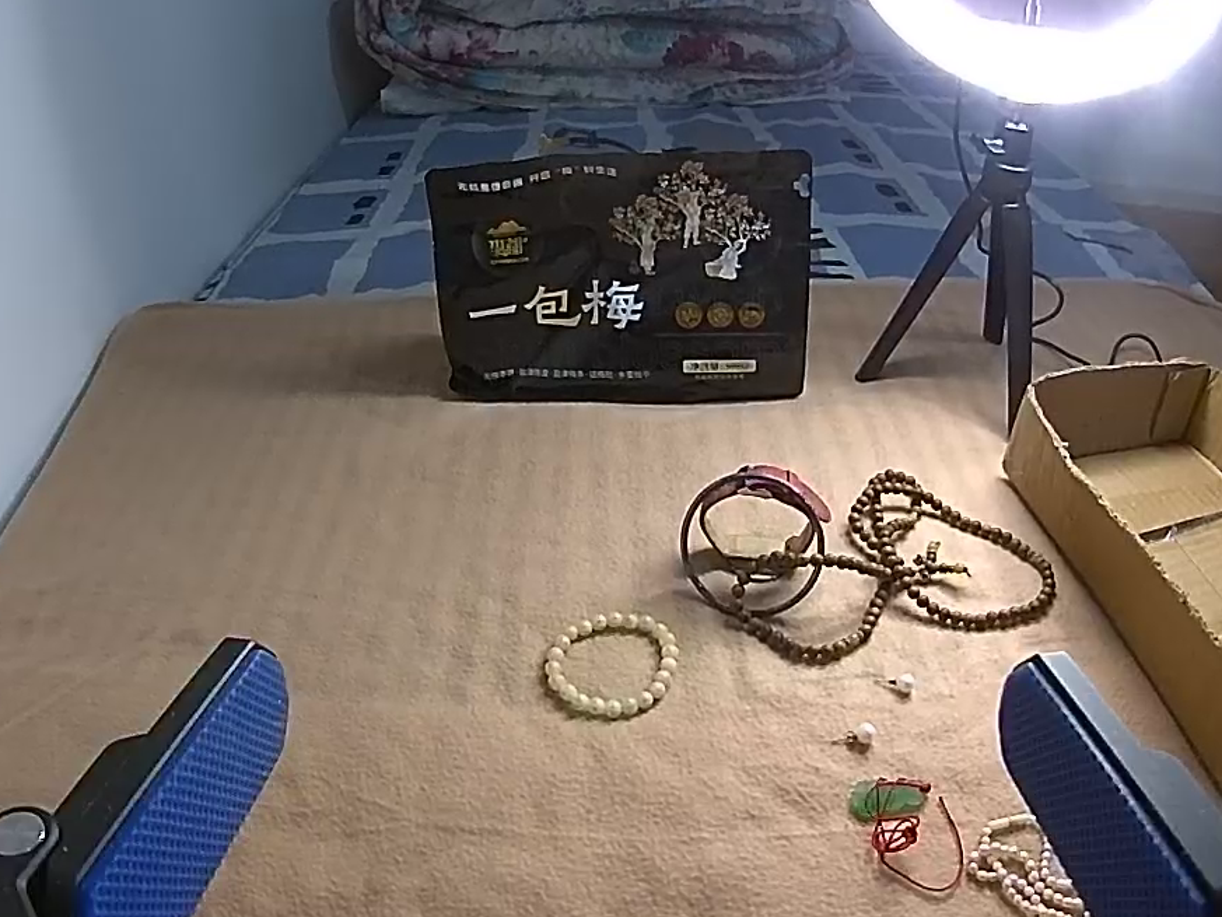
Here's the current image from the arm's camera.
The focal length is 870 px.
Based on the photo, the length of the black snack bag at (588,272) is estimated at 23.7 centimeters.
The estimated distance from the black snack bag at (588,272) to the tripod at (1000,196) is 26.8 centimeters.
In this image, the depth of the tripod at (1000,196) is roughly 49.9 centimeters.
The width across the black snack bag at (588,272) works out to 16.0 centimeters.
